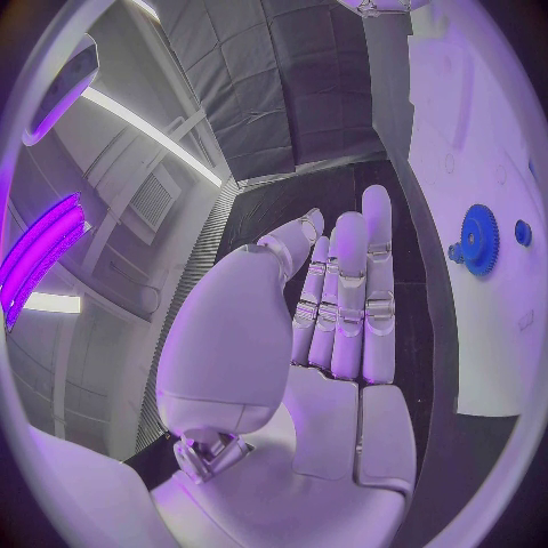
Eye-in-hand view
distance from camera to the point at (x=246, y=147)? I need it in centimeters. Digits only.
108.5
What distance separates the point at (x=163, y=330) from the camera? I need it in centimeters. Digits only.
125.5
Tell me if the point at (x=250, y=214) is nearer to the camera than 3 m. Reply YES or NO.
YES.
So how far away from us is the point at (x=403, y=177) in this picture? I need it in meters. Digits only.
0.267
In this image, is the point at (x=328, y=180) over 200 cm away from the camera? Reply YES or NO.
NO.
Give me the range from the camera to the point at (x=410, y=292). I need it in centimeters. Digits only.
57.9
